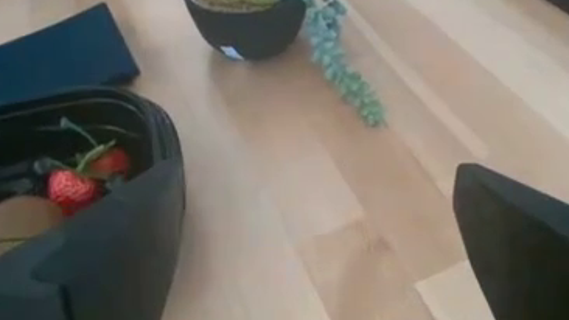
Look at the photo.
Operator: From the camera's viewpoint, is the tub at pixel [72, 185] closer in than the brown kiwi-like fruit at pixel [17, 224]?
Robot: Nope
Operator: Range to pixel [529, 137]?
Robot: About 32.5 centimetres
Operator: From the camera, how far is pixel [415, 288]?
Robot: About 26.8 centimetres
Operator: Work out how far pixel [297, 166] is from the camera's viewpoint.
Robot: About 32.7 centimetres
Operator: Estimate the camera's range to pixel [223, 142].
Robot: About 34.6 centimetres
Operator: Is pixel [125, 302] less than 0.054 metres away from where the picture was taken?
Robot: Nope
